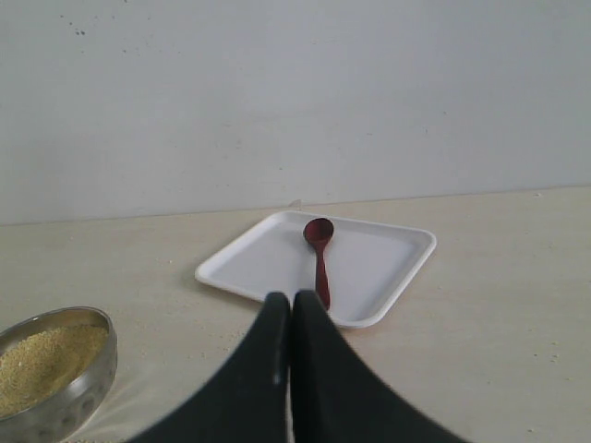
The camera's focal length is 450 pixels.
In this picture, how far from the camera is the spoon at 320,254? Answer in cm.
56.3 centimeters
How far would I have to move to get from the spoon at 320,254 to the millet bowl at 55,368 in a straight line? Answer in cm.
30.2 centimeters
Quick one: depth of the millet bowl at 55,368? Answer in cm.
41.7 centimeters
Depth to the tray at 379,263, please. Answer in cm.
53.1 centimeters
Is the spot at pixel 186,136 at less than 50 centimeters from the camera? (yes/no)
no
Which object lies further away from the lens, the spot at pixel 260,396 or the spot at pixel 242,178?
the spot at pixel 242,178
